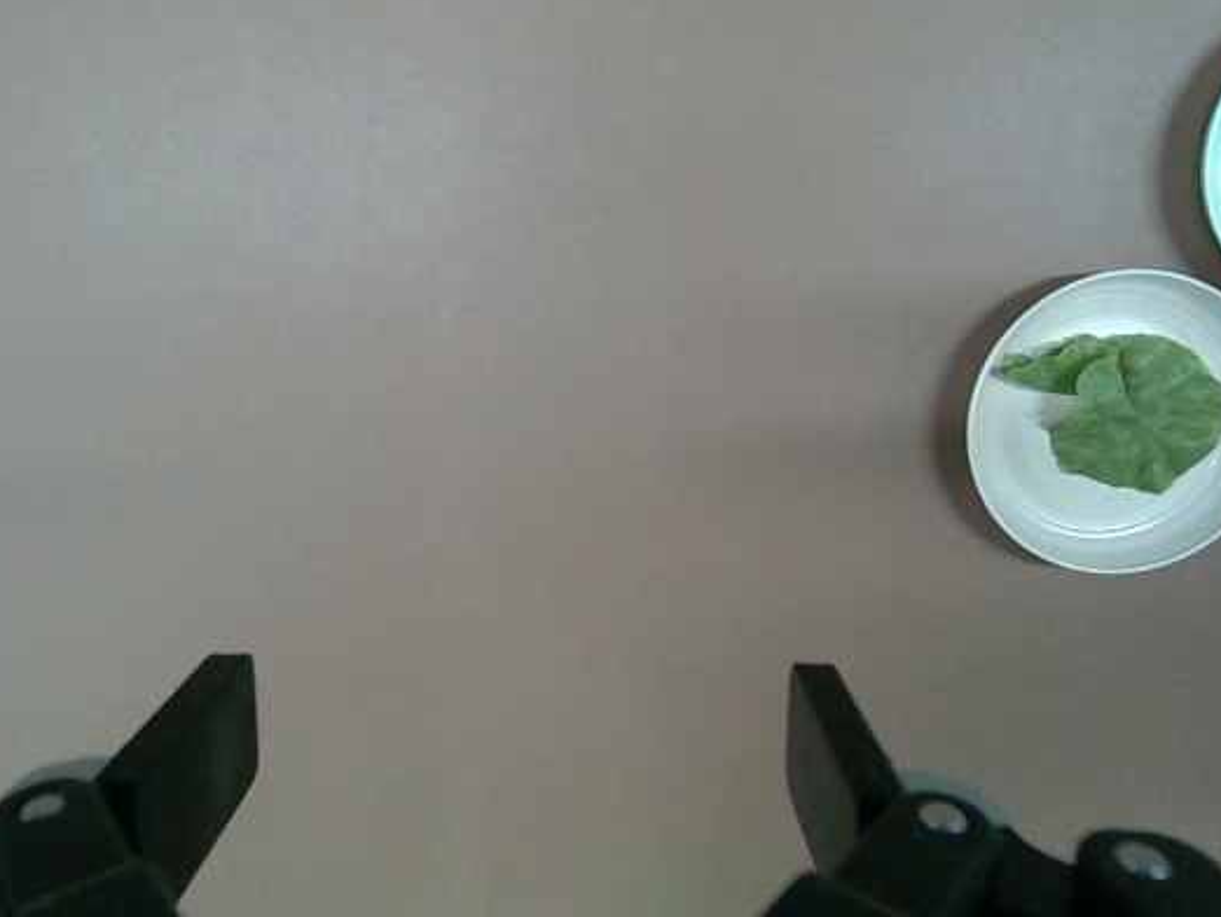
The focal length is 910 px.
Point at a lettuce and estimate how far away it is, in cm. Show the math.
Position in the image: (1147, 419)
Edges: (1084, 336), (1177, 479)
Size in the image = √((1177 − 1084)² + (479 − 336)²) = 171 px
Physical size ≈ 11.4 cm
Distance from the camera = focal length × physical size / size in the image = 910 × 11.4 / 171 = 60.7 cm
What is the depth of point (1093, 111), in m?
0.566
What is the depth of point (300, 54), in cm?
57.9
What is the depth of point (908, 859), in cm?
9.8
